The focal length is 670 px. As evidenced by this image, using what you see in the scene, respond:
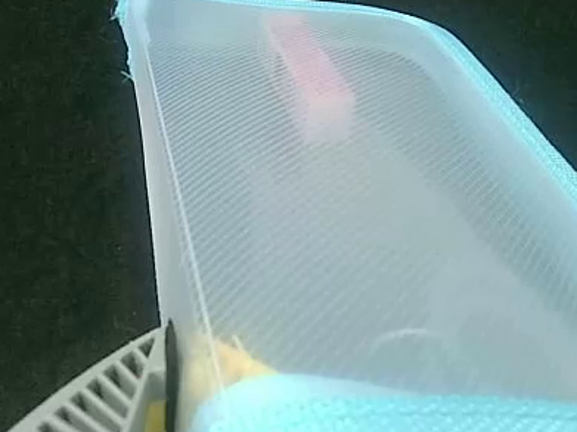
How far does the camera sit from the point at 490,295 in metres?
0.226

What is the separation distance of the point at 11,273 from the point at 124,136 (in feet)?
0.218

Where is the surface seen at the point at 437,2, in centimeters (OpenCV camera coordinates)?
(6.5, -9.3, 30.6)

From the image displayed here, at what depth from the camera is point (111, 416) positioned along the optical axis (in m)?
0.102

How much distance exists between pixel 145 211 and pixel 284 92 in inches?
2.84

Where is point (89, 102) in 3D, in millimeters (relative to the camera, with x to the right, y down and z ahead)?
(-77, -44, 257)

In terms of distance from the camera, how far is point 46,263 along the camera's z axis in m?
0.230

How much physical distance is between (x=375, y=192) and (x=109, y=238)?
9.7 centimetres

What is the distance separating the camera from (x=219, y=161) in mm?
237

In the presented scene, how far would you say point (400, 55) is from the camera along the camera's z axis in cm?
28.6

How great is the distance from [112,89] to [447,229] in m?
0.138

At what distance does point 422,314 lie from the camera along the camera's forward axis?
0.214m

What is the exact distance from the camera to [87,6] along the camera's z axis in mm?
276

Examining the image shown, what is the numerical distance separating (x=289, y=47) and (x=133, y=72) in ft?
0.209

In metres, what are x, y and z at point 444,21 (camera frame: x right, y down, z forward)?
(0.067, -0.084, 0.301)

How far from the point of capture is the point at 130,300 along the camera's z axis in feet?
0.749

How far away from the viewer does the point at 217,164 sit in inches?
9.30

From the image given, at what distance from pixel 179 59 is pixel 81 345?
4.55 inches
